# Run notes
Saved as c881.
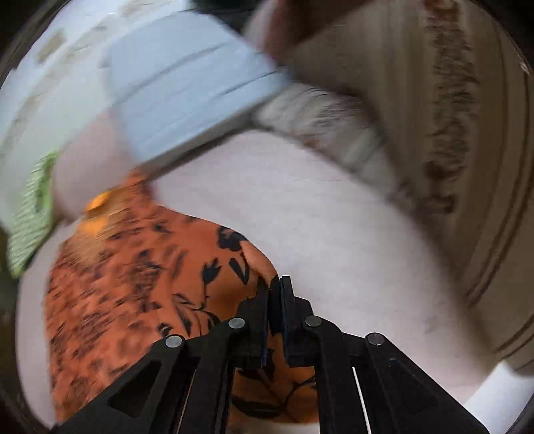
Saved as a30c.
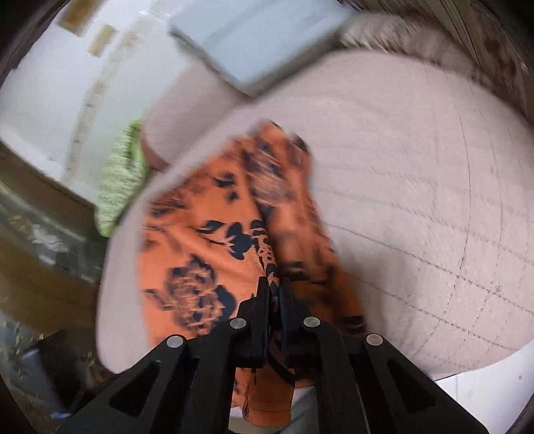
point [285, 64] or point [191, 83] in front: Point [285, 64]
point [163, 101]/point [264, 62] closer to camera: Point [264, 62]
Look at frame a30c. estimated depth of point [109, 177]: 67 cm
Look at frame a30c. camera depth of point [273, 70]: 36 cm
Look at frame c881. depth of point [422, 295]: 16 cm
